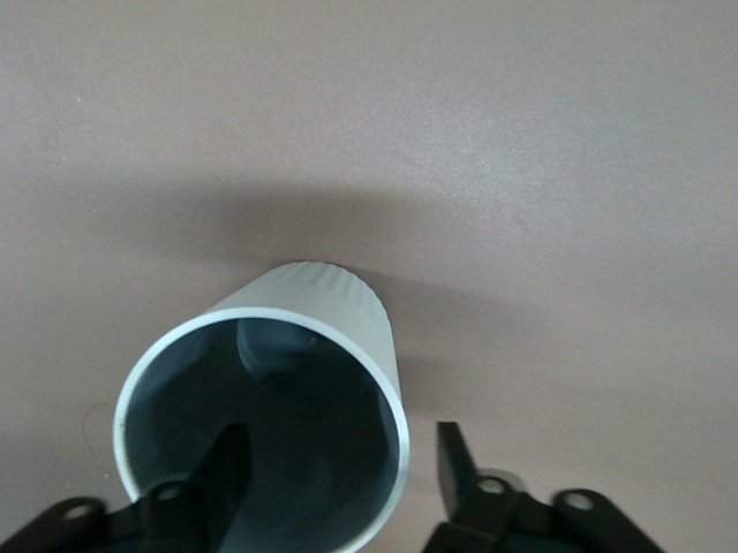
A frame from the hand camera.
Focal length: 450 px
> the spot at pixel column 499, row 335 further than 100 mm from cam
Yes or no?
yes
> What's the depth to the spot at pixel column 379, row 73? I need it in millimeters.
190 mm
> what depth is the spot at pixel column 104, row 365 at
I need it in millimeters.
224 mm
